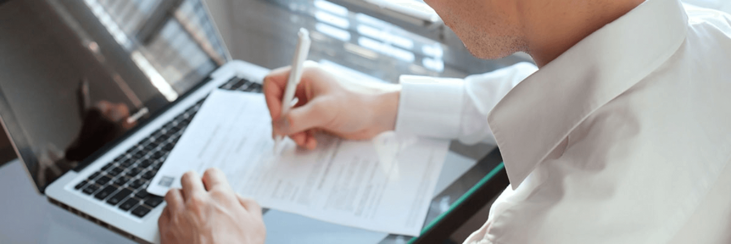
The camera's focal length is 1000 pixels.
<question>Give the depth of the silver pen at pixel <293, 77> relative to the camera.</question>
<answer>41.9 inches</answer>
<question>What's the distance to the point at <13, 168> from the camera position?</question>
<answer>42.9 inches</answer>
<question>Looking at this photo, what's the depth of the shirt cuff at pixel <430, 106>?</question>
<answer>43.1 inches</answer>
